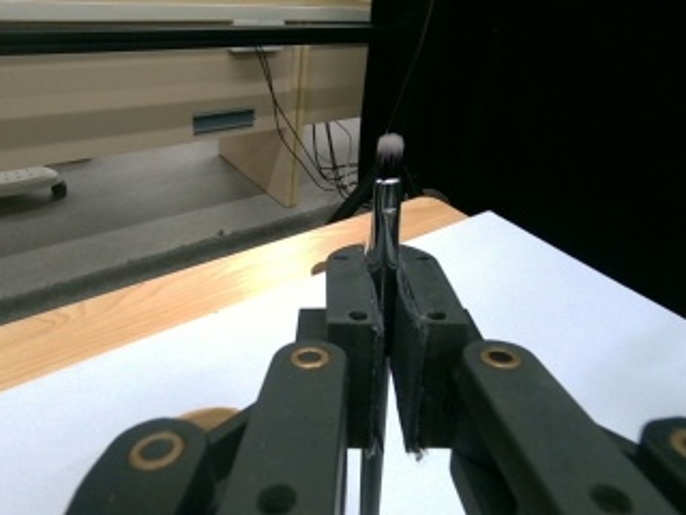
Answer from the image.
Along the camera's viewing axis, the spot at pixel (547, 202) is 1.28 m out.
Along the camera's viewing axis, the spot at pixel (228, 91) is 1.43 m out.
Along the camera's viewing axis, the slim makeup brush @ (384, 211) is 0.09 m out.
